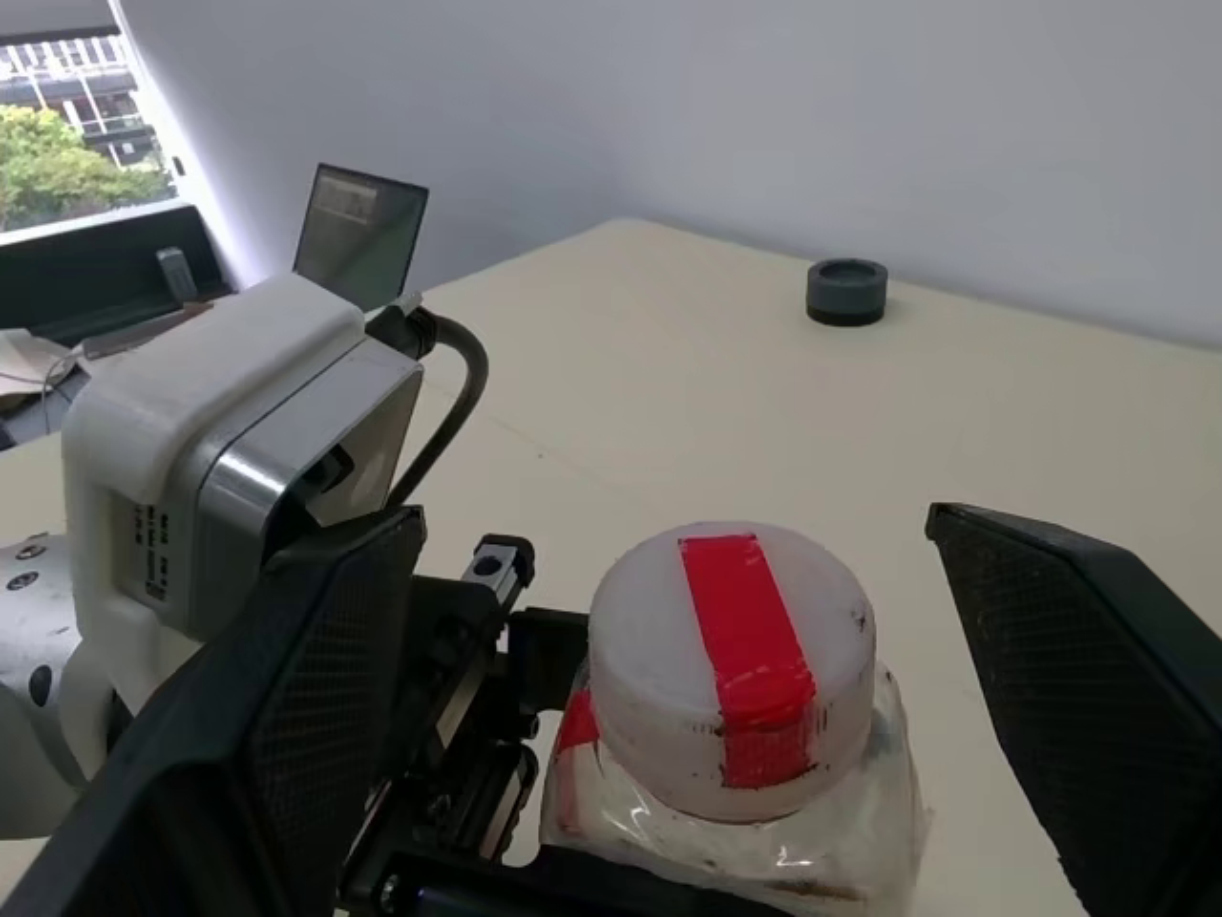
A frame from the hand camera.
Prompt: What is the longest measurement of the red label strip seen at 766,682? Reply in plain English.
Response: The actual length of the red label strip seen at 766,682 is close to 2.9 centimetres.

